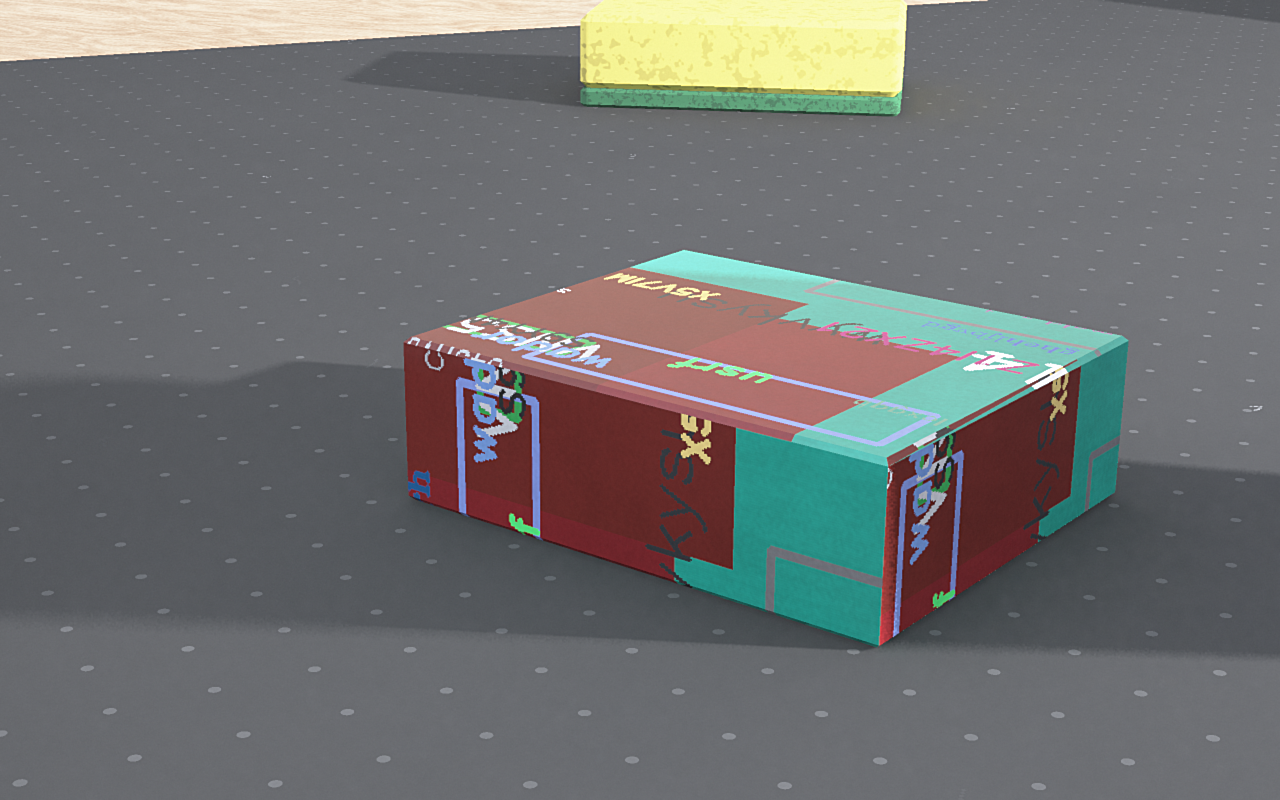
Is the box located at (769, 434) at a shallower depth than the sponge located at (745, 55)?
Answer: Yes.
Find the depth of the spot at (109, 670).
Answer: Approx. 245 mm.
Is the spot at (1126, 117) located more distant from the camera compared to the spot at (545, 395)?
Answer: Yes.
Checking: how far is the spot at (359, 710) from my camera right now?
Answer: Approx. 235 mm.
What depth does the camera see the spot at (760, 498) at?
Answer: Approx. 257 mm.
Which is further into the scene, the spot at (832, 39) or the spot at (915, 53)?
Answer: The spot at (915, 53).
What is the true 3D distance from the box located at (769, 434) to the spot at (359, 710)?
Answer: Approx. 63 mm.
